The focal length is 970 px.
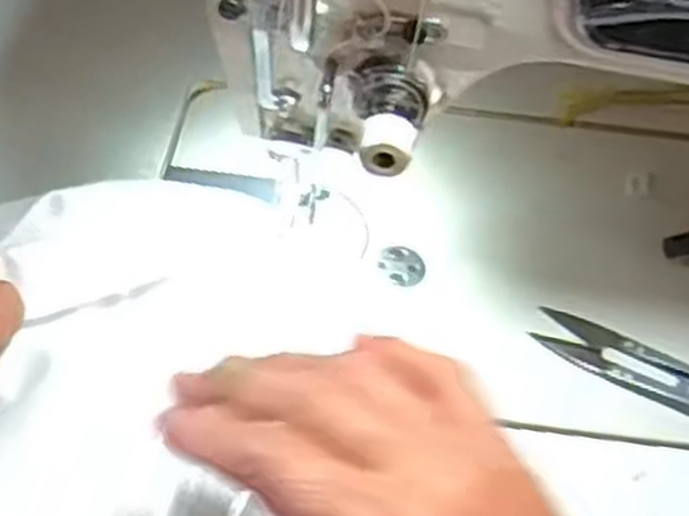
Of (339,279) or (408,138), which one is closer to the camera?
(408,138)

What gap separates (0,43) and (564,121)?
11.29 inches

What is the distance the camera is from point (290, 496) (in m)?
0.224

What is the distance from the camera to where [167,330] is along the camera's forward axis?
1.271 feet

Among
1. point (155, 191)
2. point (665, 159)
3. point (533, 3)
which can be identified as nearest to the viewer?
point (533, 3)

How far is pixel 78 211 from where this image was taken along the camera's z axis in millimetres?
377

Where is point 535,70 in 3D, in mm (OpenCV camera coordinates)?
(95, -93, 489)

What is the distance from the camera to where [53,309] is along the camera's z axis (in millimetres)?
374

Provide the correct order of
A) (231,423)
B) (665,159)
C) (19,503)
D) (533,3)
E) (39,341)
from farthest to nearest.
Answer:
1. (665,159)
2. (39,341)
3. (19,503)
4. (533,3)
5. (231,423)

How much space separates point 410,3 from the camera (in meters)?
0.285

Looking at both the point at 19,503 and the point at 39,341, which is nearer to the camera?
the point at 19,503

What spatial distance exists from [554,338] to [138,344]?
0.168 metres

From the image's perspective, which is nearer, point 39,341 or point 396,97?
point 396,97

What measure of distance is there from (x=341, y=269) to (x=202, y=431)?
0.581 ft

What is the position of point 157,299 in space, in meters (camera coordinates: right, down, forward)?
(-0.077, 0.017, 0.396)

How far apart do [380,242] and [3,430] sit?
7.02 inches

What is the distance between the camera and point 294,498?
0.732ft

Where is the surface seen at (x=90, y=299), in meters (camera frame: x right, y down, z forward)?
(-0.101, 0.016, 0.383)

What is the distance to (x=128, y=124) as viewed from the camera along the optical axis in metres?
0.463

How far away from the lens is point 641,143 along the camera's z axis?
46.7 cm

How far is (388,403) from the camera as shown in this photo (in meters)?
0.253

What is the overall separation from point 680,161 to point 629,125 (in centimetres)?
3.0

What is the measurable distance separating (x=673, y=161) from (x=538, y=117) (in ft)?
0.219
